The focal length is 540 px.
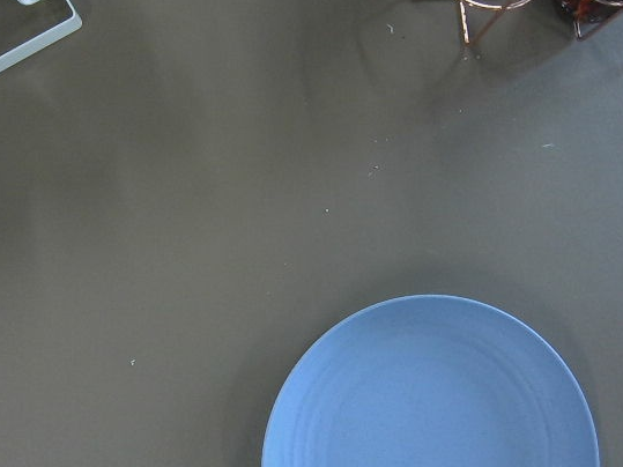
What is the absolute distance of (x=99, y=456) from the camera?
359 millimetres

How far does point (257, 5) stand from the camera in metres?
0.399

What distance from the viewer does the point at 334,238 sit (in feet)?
1.273

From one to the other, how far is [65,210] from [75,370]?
11.0 centimetres

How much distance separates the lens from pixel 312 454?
36.8 cm

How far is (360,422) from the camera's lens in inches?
14.76

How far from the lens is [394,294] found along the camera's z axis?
0.389 meters

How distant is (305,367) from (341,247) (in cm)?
8.8

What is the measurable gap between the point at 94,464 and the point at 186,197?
7.54 inches

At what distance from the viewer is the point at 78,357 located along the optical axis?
0.363 m

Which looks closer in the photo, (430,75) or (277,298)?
(277,298)

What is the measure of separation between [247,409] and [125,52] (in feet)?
0.881

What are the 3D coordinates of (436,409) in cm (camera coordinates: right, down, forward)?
(8.8, 12.5, 38.1)

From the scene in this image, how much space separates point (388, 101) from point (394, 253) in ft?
0.372

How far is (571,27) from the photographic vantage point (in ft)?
1.378

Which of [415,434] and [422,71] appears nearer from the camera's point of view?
[415,434]

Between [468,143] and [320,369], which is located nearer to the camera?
[320,369]

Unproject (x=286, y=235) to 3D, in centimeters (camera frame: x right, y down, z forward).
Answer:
(-1.8, 0.1, 38.5)

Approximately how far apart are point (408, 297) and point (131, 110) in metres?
0.236

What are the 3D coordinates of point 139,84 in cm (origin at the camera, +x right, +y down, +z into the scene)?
(-12.3, -10.7, 38.5)

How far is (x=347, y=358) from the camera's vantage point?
0.372 metres
